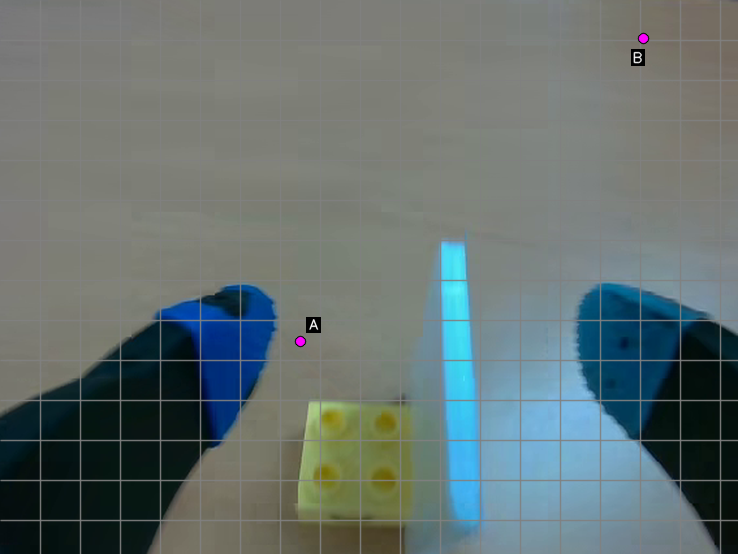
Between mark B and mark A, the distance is 318mm.
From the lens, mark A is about 198mm away.
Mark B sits 341mm from the camera.
